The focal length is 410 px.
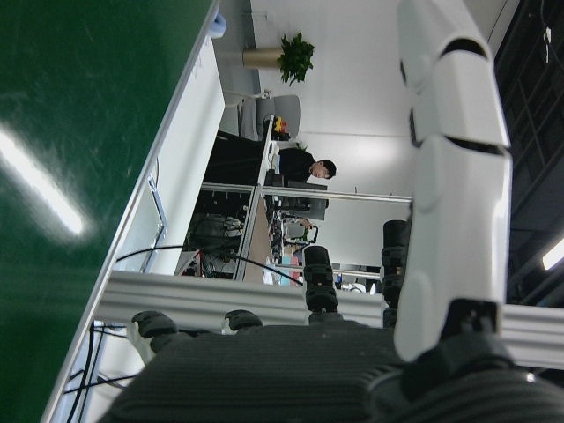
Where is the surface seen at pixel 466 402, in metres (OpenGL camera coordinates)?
(0.029, -0.029, -0.064)

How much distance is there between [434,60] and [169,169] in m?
0.938

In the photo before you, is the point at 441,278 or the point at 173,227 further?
the point at 173,227

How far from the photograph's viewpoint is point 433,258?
77mm

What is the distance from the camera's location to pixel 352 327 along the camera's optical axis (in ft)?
0.312

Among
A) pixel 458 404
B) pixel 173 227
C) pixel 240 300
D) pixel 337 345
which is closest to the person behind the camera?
pixel 458 404

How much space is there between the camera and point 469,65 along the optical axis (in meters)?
0.089

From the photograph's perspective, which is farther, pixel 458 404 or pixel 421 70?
pixel 421 70

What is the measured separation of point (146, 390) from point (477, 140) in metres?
0.081

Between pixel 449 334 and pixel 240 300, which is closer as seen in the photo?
pixel 449 334

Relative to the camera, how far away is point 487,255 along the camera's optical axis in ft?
0.245

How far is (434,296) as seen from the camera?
0.246 ft

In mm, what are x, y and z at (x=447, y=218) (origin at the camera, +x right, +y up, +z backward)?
(31, -1, -78)

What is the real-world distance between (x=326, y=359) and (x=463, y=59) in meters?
0.071

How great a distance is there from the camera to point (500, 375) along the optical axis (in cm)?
6.5

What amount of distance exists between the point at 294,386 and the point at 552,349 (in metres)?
0.490

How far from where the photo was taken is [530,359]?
1.487 feet

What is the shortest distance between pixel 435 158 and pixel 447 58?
25 mm

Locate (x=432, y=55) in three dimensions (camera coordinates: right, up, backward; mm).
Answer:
(34, 37, -94)

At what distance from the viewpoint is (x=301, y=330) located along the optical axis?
94mm

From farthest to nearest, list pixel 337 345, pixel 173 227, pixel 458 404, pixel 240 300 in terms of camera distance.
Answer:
1. pixel 173 227
2. pixel 240 300
3. pixel 337 345
4. pixel 458 404

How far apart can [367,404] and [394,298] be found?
0.122 meters

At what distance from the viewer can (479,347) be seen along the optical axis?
0.067m
